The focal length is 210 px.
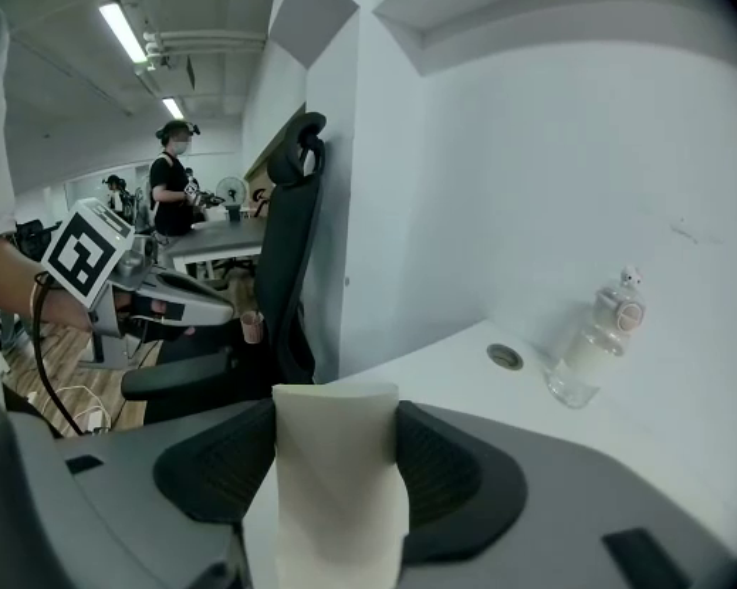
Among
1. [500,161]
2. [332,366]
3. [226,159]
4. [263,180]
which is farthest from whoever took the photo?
[226,159]

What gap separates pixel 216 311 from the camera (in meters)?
0.191

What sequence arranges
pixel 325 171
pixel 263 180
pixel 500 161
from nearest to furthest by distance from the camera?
1. pixel 500 161
2. pixel 325 171
3. pixel 263 180

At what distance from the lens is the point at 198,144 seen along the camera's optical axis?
3188 mm

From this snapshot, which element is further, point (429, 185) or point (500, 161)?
point (429, 185)

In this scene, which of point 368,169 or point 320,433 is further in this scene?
point 368,169

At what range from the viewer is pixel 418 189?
1.743 ft

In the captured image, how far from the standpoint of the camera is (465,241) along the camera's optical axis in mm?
455

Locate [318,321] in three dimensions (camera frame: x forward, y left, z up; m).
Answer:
(0.773, 0.183, -0.100)

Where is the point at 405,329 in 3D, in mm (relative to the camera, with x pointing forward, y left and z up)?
(684, -119, -113)

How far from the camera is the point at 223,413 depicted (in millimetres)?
62

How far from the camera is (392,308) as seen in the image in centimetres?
71.5

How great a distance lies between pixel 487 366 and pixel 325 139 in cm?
64.1

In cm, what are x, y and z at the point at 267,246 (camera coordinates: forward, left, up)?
(62.6, 31.7, 15.7)

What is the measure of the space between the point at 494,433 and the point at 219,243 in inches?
41.33

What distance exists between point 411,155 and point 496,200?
0.259 m

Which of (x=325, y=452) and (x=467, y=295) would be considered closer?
(x=325, y=452)

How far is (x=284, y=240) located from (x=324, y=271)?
0.193m

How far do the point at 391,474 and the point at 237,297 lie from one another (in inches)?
86.80

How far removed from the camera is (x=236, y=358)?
0.633 meters

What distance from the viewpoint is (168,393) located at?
0.250m

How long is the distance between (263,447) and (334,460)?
3.1cm

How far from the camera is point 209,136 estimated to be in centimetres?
325.6
